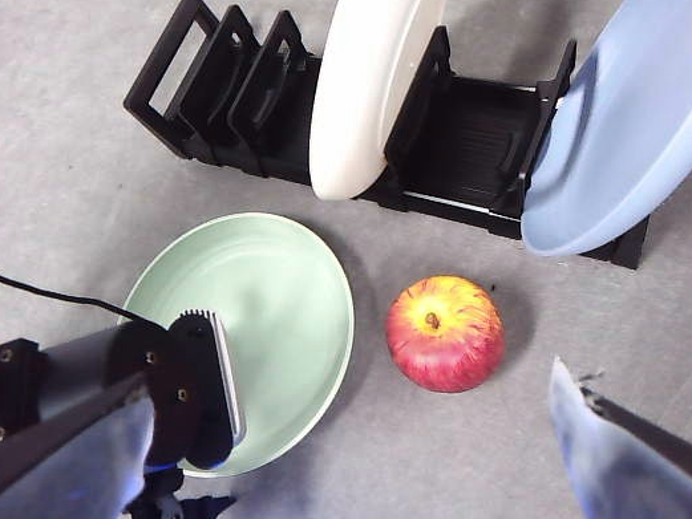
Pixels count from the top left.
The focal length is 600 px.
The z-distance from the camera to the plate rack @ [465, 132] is 46.8 cm.
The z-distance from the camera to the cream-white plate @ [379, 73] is 31.8 cm.
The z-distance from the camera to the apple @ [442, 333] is 35.2 cm.
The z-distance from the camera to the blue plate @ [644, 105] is 34.8 cm.
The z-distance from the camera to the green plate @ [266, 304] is 47.3 cm.
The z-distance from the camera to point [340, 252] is 47.0 cm.
